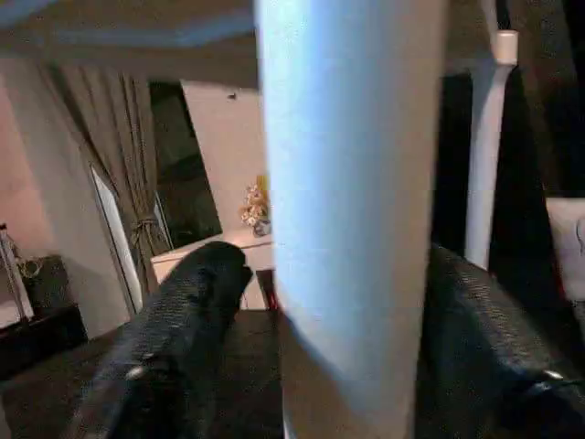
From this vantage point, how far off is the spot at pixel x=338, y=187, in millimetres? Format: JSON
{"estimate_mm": 69}
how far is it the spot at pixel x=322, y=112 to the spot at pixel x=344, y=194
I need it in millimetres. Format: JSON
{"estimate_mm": 16}
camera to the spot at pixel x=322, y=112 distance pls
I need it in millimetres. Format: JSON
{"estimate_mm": 66}
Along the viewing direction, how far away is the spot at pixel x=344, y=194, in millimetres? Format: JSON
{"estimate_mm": 69}
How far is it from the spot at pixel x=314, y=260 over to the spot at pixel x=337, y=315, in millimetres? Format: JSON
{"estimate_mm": 13}
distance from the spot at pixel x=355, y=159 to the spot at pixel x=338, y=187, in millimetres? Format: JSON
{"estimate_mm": 6}
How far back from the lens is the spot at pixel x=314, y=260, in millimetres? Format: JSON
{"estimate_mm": 74}
